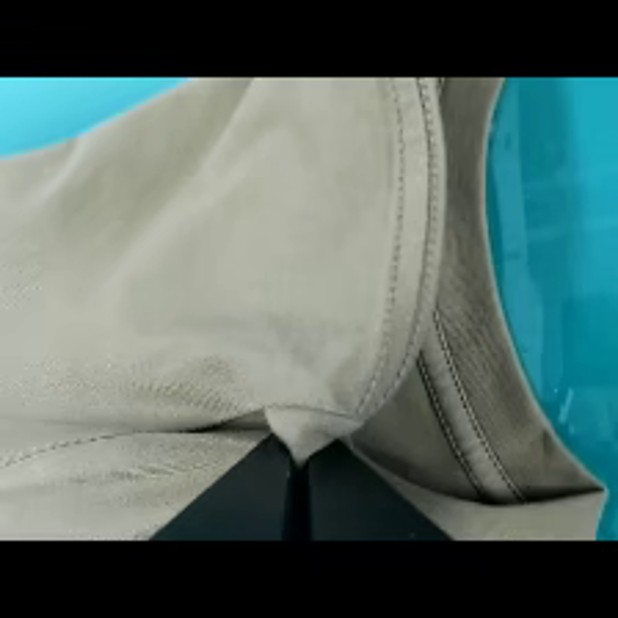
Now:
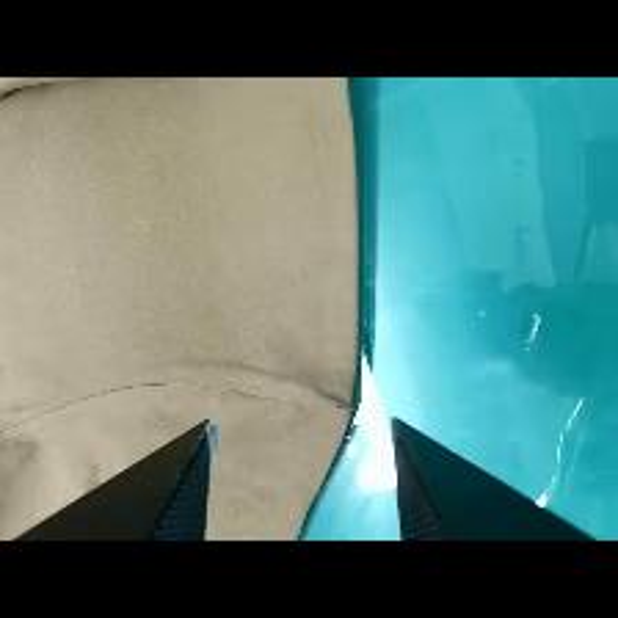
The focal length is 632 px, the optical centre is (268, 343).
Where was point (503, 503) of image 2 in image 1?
on the gripper
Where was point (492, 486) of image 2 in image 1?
on the gripper
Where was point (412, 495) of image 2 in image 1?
on the gripper
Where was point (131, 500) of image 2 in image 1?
on the gripper
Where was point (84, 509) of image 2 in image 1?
on the gripper
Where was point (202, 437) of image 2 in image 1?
on the gripper
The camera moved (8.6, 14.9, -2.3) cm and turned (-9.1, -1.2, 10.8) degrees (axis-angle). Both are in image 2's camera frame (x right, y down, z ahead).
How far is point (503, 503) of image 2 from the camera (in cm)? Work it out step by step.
Match in image 1: it moves with the camera, so can't triangulate
Estimated depth ~ 11.9 cm
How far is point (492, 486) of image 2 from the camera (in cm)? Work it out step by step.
Match in image 1: it moves with the camera, so can't triangulate
Estimated depth ~ 12.7 cm
